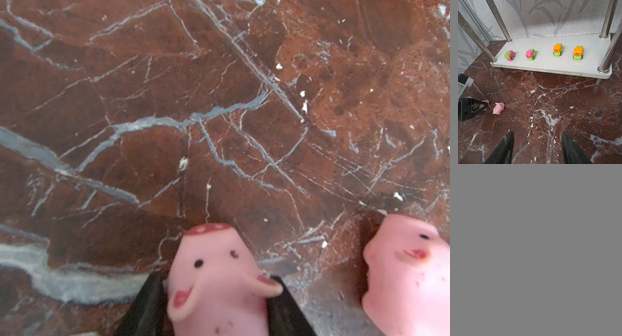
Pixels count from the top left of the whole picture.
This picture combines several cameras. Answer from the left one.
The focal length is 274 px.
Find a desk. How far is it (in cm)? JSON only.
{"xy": [124, 86], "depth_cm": 10.5}
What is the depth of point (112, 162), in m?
0.101
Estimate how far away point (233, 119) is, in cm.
11.4
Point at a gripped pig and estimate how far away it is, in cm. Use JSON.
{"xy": [218, 308], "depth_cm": 8.0}
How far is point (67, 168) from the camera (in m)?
0.097
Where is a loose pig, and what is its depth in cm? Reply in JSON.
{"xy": [416, 287], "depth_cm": 9.8}
